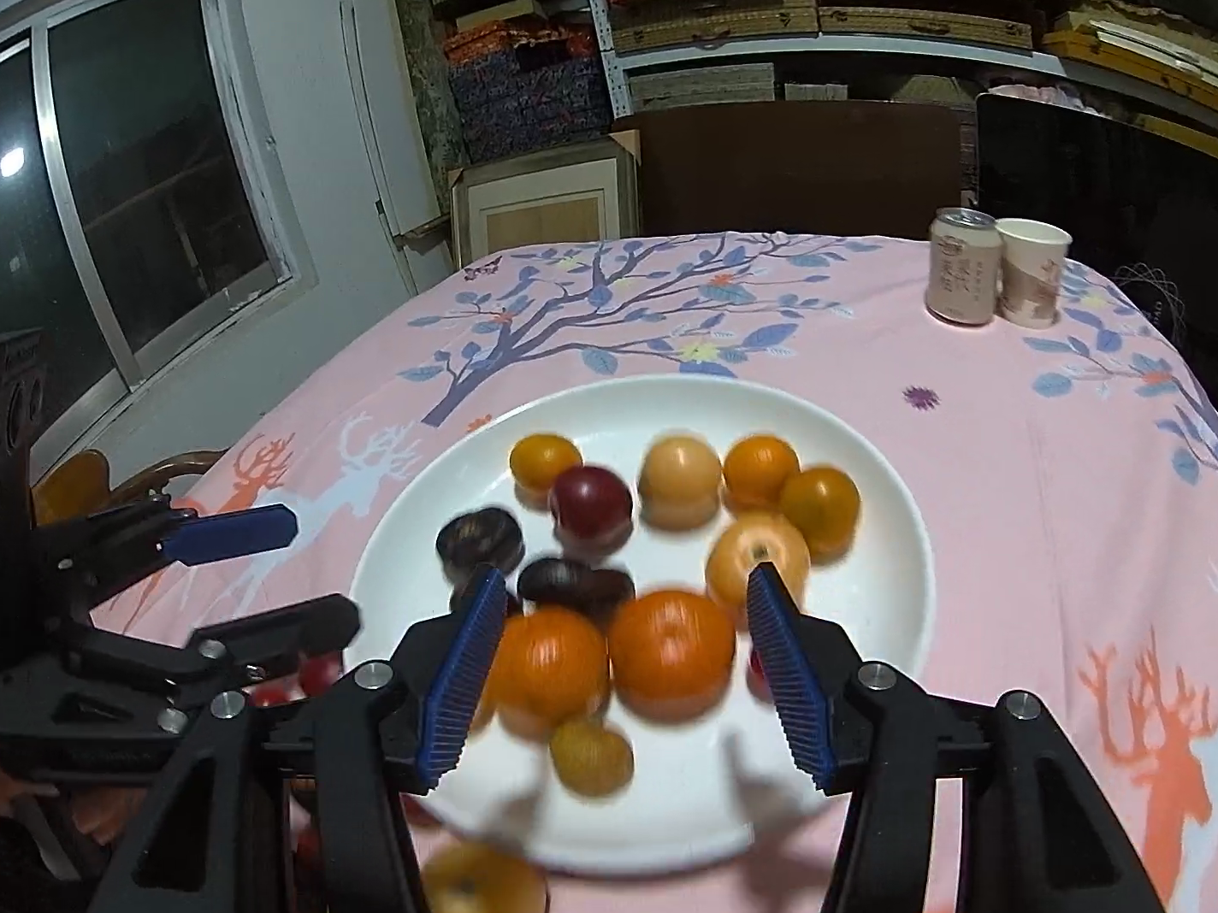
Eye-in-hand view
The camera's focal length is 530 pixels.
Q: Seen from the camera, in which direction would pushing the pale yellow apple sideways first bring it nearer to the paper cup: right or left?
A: right
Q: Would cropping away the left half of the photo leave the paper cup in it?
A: yes
